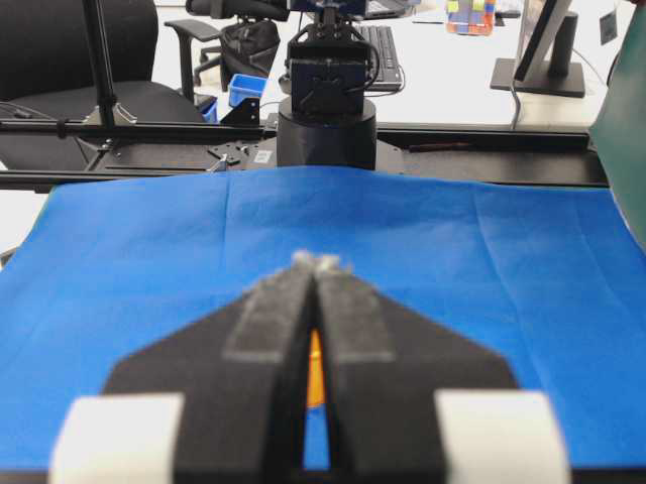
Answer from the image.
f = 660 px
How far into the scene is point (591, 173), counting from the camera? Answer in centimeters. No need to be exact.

87 centimeters.

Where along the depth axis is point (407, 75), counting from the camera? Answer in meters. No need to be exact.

1.23 meters.

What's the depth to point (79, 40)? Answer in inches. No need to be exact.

67 inches.

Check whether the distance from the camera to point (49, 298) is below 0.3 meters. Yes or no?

No.

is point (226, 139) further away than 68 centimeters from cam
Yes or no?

Yes.

